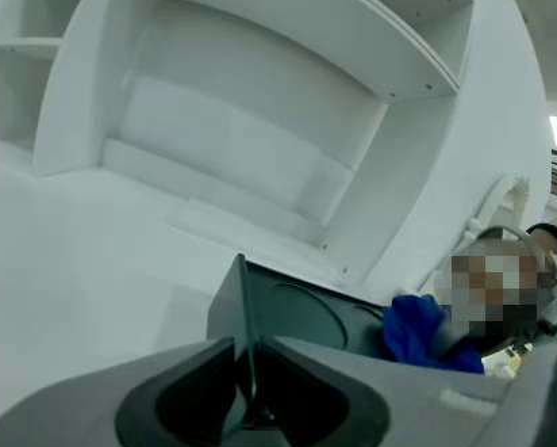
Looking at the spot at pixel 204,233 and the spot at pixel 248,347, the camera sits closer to the spot at pixel 248,347.
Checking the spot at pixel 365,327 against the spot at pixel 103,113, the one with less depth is the spot at pixel 365,327.
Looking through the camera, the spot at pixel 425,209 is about 427 millimeters away.
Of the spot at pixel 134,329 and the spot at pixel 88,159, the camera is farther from the spot at pixel 88,159.
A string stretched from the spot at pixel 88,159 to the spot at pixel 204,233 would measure 378 millimeters.
